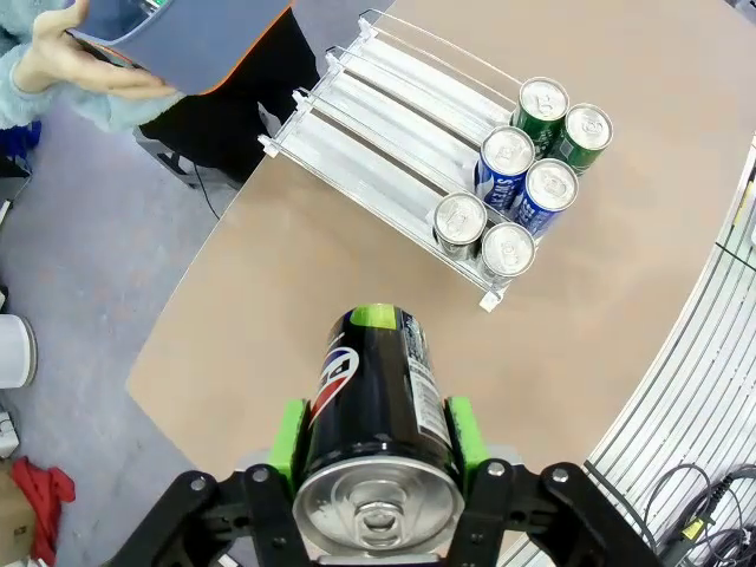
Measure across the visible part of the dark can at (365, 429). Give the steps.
True size ≈ 4.3 cm
Endpoints: (310, 429), (447, 429)
Size in the image = 447 − 310 = 137 px
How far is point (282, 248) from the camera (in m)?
0.558
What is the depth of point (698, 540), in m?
0.522
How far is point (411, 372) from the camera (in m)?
0.146
